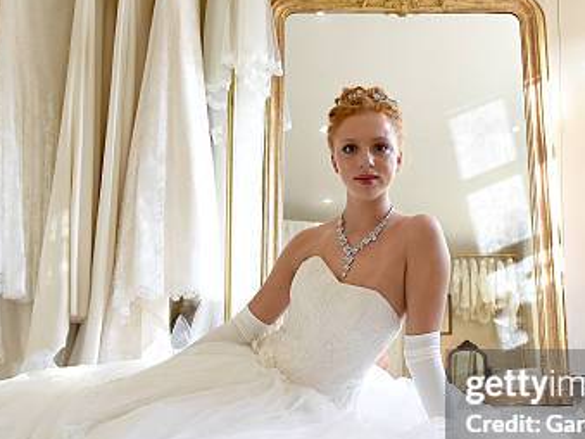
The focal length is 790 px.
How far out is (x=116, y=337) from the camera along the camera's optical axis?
310cm

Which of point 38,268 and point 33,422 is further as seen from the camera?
point 38,268

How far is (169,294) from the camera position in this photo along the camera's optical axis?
307 cm

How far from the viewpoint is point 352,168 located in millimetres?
1786

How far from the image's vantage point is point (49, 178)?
3.30 meters

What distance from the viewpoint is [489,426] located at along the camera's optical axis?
1.88 metres

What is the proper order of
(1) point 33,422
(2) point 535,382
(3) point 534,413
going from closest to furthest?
(1) point 33,422 → (3) point 534,413 → (2) point 535,382

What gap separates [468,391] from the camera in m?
3.26

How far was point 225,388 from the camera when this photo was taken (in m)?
1.72

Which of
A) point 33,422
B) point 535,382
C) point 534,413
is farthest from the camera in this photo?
point 535,382

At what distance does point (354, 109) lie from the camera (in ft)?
5.89

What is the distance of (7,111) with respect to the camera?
10.4ft

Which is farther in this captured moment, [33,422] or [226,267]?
[226,267]

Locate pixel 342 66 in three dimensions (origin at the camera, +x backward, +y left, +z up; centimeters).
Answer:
(-369, -23, 70)

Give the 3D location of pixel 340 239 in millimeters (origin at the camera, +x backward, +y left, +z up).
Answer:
(-1877, -115, -48)

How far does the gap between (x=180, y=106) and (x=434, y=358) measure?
1.91m

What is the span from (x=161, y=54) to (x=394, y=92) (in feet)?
3.49

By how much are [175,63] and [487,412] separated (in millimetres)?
1888

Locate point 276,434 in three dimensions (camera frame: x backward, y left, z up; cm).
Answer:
(-143, 3, -39)

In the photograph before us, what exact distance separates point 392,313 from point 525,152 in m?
2.14

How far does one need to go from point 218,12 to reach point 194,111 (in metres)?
0.51

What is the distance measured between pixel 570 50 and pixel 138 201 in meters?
2.13
